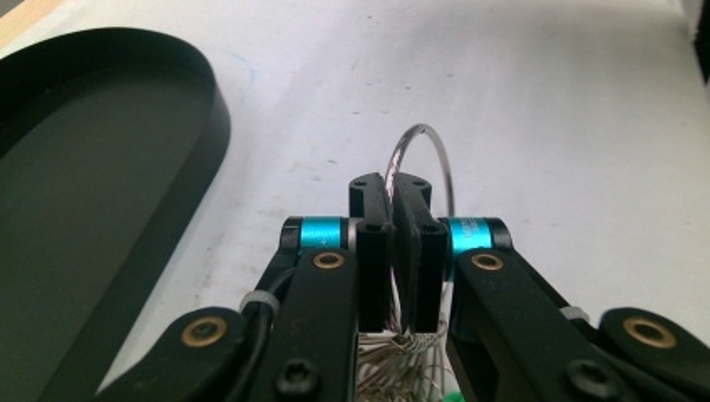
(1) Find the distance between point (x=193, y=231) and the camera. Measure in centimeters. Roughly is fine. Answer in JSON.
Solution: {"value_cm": 20}
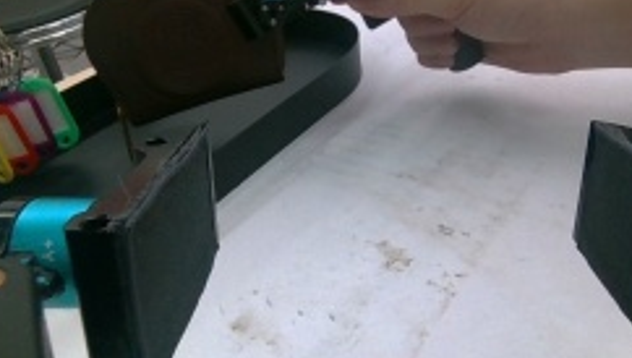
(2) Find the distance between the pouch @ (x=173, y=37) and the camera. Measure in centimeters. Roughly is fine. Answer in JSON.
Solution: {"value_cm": 32}
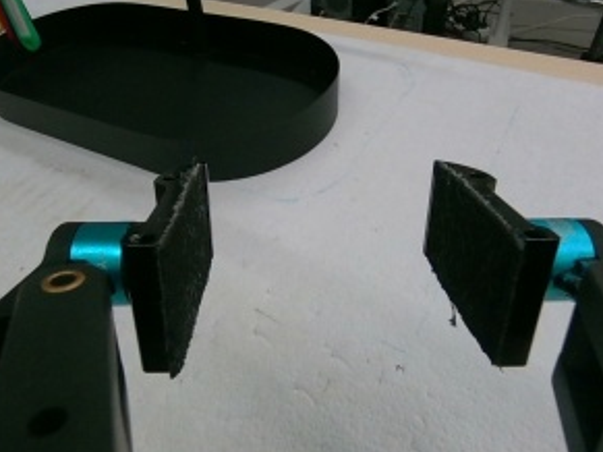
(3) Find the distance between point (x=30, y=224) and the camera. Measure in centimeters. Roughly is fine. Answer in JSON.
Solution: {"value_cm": 24}
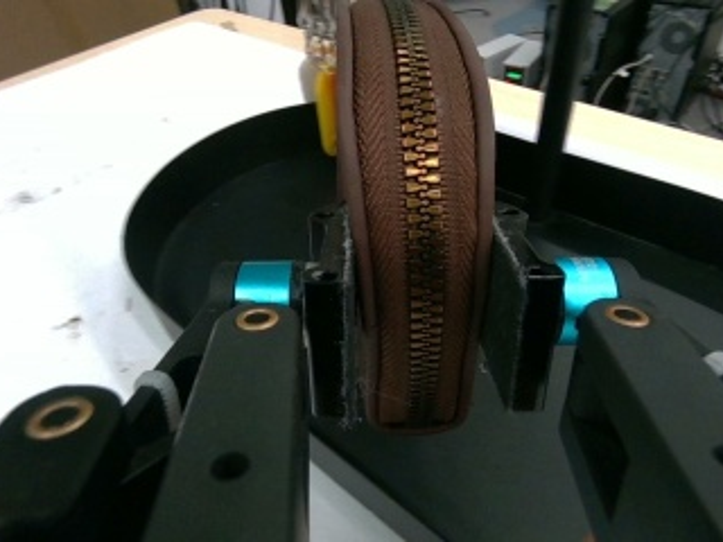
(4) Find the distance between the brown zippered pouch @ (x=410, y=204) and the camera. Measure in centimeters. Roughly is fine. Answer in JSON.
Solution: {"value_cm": 9}
